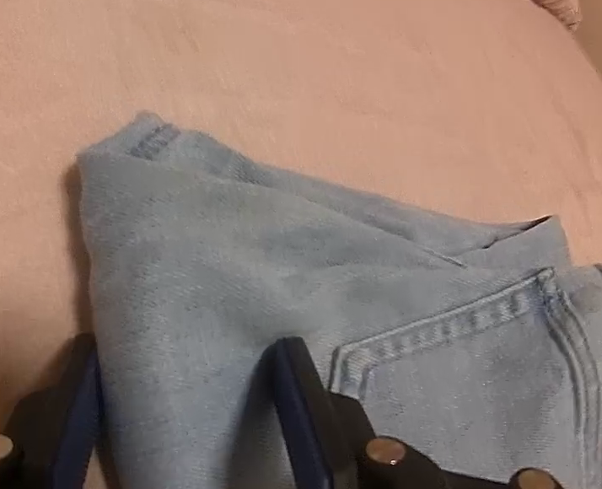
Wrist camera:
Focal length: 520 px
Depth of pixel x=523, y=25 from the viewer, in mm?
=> 509 mm
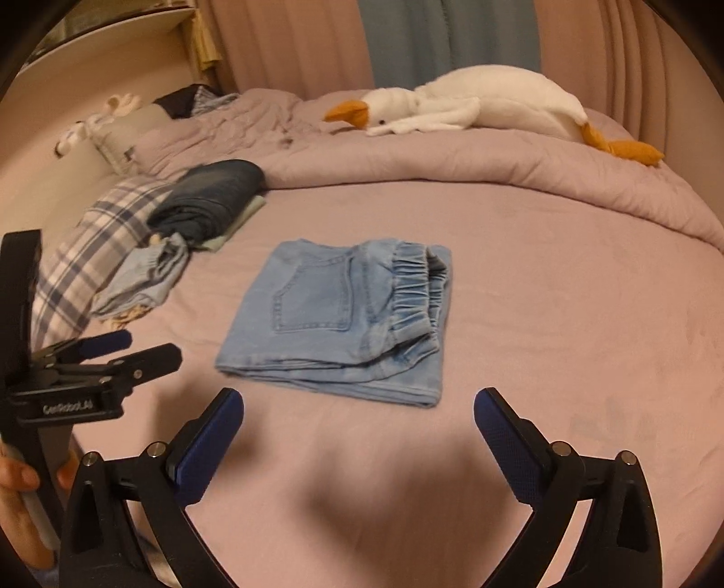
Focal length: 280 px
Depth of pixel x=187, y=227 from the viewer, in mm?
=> 419 mm
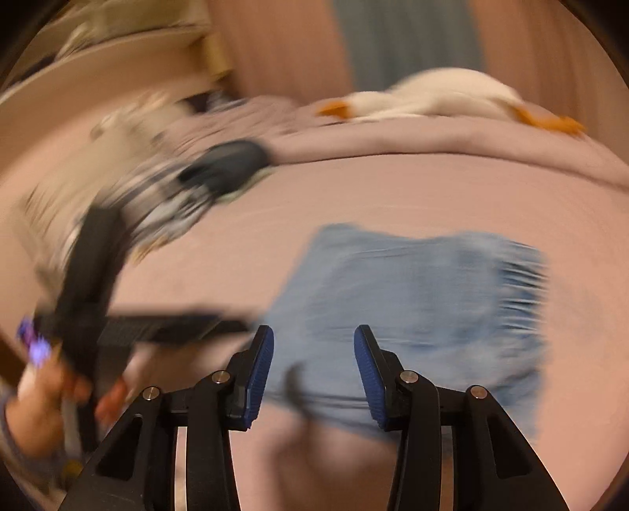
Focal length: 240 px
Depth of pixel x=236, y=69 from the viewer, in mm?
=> 1051 mm
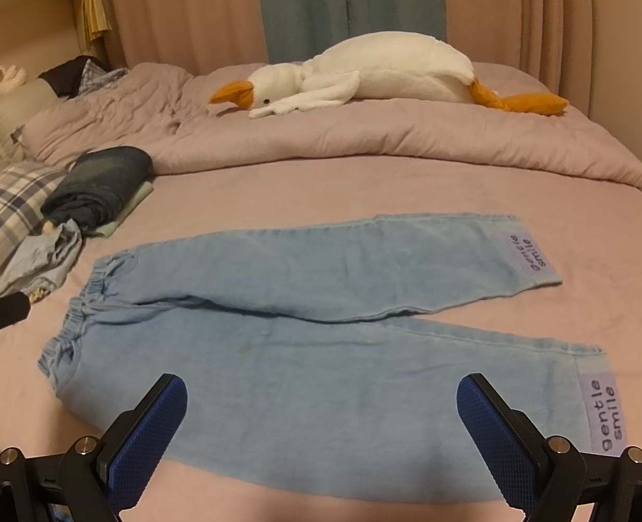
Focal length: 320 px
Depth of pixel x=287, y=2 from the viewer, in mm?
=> 947 mm
